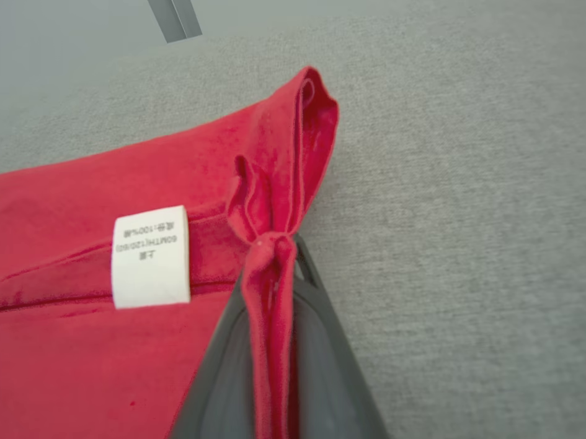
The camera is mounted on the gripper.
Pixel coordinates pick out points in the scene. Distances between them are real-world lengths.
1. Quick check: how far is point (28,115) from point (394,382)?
about 311 mm
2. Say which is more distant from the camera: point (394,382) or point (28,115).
point (28,115)
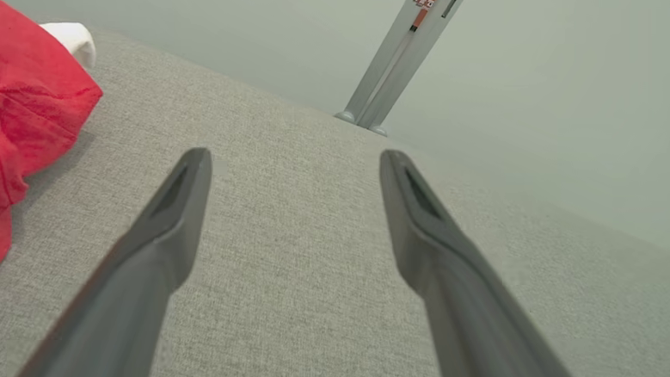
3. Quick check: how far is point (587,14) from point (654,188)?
about 448 mm
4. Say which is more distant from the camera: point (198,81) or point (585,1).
point (585,1)
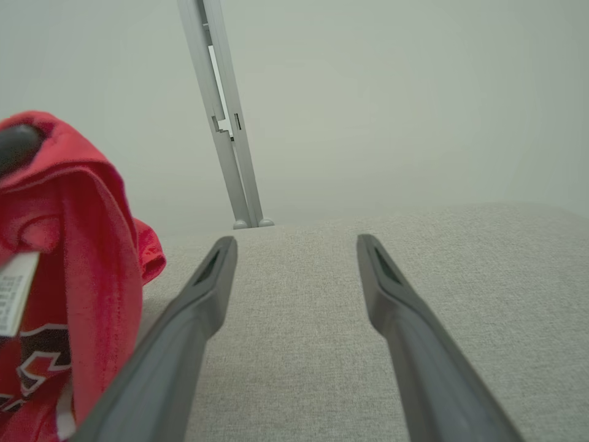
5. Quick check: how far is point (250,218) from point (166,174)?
about 234 mm
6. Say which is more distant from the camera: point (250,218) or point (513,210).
point (250,218)
